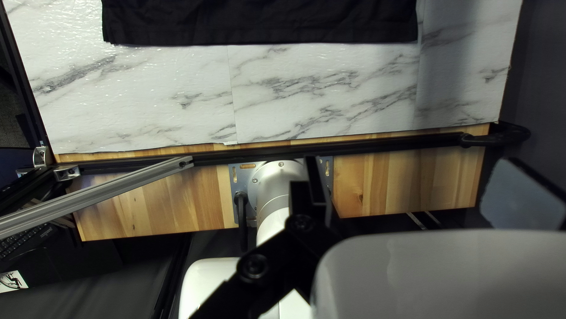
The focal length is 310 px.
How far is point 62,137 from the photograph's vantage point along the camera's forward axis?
1.672 ft

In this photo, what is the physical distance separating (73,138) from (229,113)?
0.260 meters

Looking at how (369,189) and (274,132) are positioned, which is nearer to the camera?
(274,132)

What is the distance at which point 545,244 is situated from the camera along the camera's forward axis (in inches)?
3.00

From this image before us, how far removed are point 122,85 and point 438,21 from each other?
50.4 cm

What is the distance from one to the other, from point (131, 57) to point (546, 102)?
2.197ft

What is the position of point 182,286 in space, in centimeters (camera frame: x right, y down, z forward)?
(-8.9, 12.3, 30.4)

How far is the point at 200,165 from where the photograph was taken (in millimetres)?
535

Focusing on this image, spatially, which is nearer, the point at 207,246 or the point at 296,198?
the point at 296,198

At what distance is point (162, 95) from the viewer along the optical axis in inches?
19.59

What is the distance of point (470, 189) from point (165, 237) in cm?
91.3

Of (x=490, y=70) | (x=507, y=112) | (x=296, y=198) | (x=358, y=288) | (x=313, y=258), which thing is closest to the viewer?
(x=358, y=288)

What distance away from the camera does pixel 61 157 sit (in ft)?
1.712

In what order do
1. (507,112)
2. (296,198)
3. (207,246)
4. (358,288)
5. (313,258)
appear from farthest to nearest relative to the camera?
1. (207,246)
2. (507,112)
3. (296,198)
4. (313,258)
5. (358,288)

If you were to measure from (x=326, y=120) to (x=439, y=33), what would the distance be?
0.723ft

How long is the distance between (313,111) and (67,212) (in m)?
0.385

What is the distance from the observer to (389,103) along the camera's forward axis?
0.526 meters

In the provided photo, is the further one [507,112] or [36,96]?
[507,112]

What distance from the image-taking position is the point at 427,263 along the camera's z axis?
72mm

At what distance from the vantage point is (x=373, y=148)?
0.547 m

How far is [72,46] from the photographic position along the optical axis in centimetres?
46.4

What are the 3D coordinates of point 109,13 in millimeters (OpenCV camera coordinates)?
(-237, -213, 448)

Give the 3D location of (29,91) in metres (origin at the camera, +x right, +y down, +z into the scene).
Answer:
(-0.382, -0.109, 0.485)
